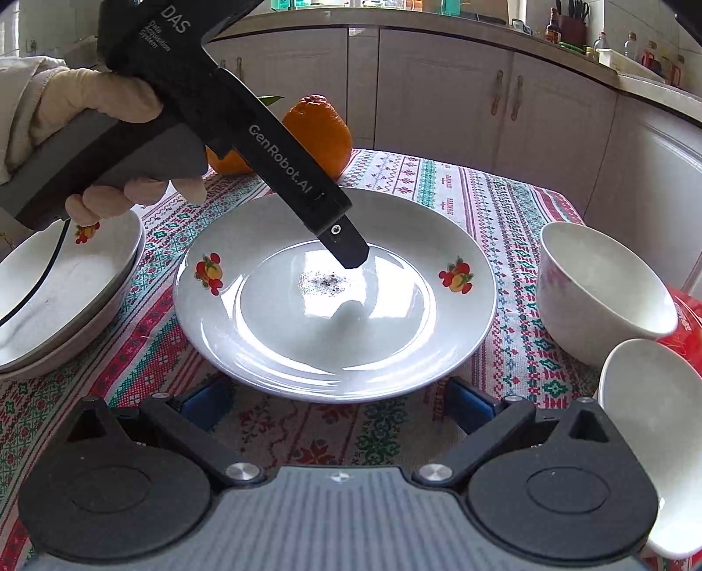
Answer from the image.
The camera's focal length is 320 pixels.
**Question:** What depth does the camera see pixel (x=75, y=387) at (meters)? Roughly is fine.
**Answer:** 0.14 meters.

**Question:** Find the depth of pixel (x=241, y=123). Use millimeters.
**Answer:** 109 millimeters.

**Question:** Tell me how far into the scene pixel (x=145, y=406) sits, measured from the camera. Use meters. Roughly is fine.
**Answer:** 0.08 meters.

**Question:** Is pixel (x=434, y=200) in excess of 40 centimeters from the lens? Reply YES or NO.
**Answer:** NO.

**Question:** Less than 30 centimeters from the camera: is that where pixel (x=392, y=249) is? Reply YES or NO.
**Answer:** YES.

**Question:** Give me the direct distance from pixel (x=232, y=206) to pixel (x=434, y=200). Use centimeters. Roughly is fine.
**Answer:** 20 centimeters.

